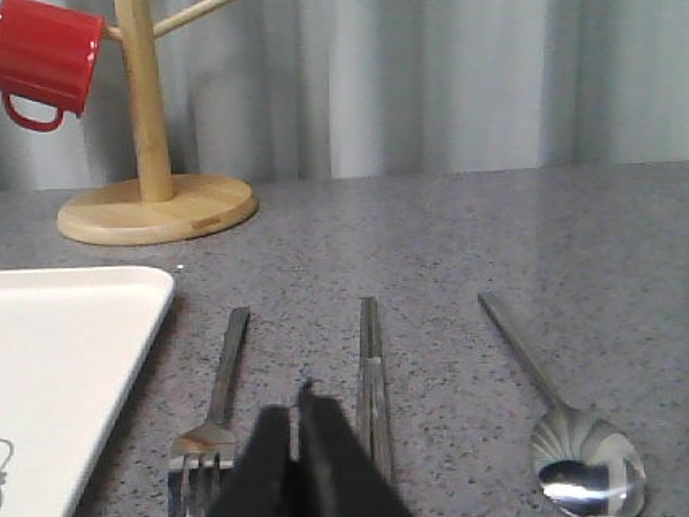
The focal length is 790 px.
Work out how far the spoon at pixel (565, 425) is from the camera's viewpoint.
Options: 135cm | 15cm | 31cm | 65cm
31cm
Which is nearer to us in this shot, the point at (515, 411) or the point at (344, 222)?
Options: the point at (515, 411) | the point at (344, 222)
the point at (515, 411)
What is the distance between the camera and the point at (142, 341)?
Options: 37cm | 80cm | 374cm | 172cm
37cm
Estimate how far from the lens the point at (441, 134) is.
Options: 68cm | 132cm
68cm
Estimate depth: the fork at pixel (213, 416).
Options: 66cm | 33cm
33cm
how much deeper in the frame is the point at (57, 70) than the point at (528, 294)
Options: 7cm | 4cm
7cm
How far into the scene is the point at (680, 281), counting from the camera?
Options: 14cm | 45cm | 25cm | 79cm
45cm
